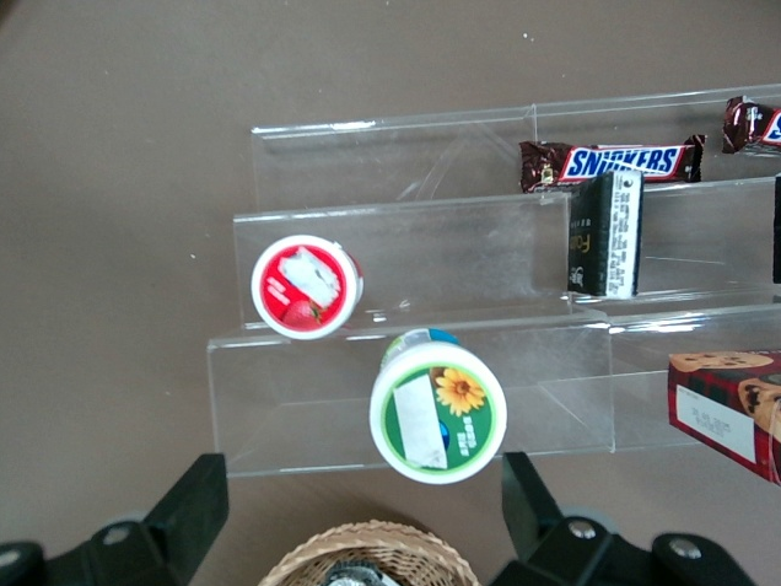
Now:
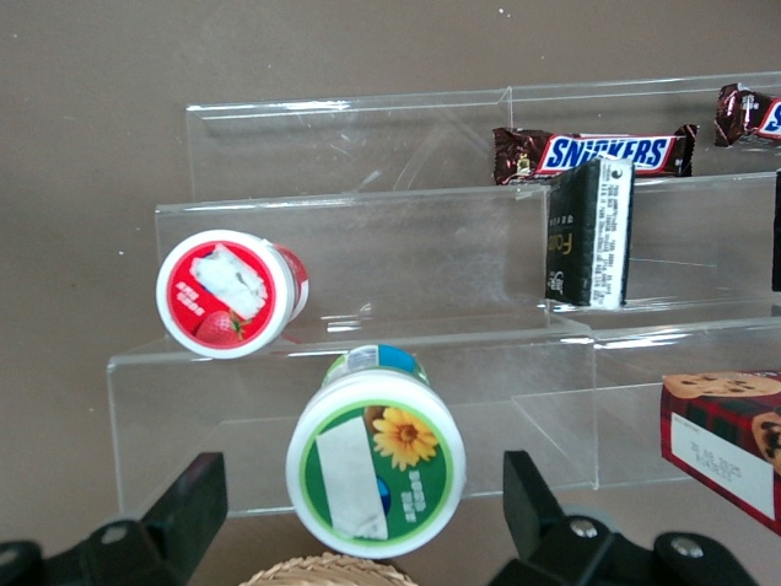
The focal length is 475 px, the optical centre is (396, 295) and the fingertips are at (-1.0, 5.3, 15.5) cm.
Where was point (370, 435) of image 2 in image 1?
[434, 389]
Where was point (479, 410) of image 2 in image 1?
[512, 384]
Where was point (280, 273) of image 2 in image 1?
[350, 270]
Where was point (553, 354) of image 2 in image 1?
[574, 336]
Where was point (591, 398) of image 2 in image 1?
[608, 379]
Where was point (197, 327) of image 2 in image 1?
[283, 314]
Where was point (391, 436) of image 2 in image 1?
[449, 390]
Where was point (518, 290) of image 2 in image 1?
[544, 284]
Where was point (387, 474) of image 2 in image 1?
[446, 419]
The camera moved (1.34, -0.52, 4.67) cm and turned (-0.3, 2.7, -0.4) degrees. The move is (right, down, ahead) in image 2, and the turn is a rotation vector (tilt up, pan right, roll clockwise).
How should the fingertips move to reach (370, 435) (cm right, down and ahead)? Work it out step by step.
Same point in image 1: (434, 389)
Lens distortion: small
Corrected for the turn = (434, 389) rotated by (0.3, -2.7, 0.4) degrees = (411, 386)
Disparity in y = 386 - 435 = -49 px
Pixels from centre = 386 - 295 = 91 px
Depth = (focal length * move down - pixels from centre * move ahead) / disparity = (475 * (-0.52) - 91 * 4.67) / (-49) = (-247 - 424.97) / (-49) = -671.97 / (-49) = 13.7 cm
Right of the camera = (x - centre x) * depth / focal length = (370 - 396) * 13.7 / 475 = -0.7 cm
Down from the camera = (y - centre y) * depth / focal length = (435 - 295) * 13.7 / 475 = 4.0 cm
Offset = (right, down, depth) - fingertips = (-0.7, 4.0, 13.7) - (-1.0, 5.3, 15.5) = (0.3, -1.3, -1.8) cm
Between the fingers? maybe
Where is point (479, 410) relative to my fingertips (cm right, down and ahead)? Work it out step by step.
Same point in image 1: (512, 384)
Lens distortion: small
Corrected for the turn = (512, 384) rotated by (0.3, -2.7, 0.4) degrees = (488, 381)
Disparity in y = 381 - 410 = -29 px
Pixels from centre = 381 - 295 = 86 px
Depth = (focal length * move down - pixels from centre * move ahead) / disparity = (475 * (-0.52) - 86 * 4.67) / (-29) = (-247 - 401.62) / (-29) = -648.62 / (-29) = 22.4 cm
Right of the camera = (x - centre x) * depth / focal length = (479 - 396) * 22.4 / 475 = 3.9 cm
Down from the camera = (y - centre y) * depth / focal length = (410 - 295) * 22.4 / 475 = 5.4 cm
Offset = (right, down, depth) - fingertips = (3.9, 5.4, 22.4) - (-1.0, 5.3, 15.5) = (4.9, 0.1, 6.9) cm
Between the fingers? no
